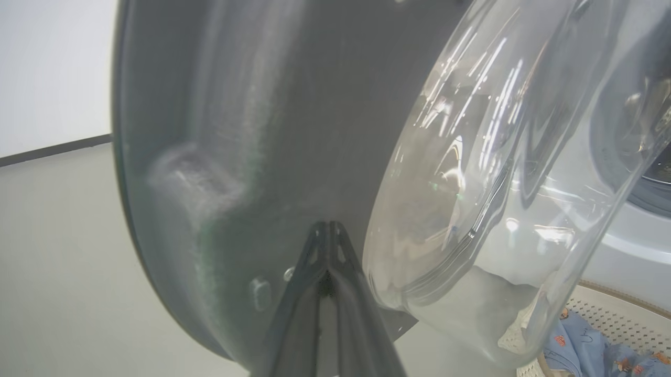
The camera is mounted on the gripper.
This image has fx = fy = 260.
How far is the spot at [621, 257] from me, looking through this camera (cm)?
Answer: 39.3 cm.
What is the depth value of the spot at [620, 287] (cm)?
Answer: Depth: 41.2 cm.
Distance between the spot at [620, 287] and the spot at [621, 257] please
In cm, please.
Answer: About 6.6 cm, straight-line.
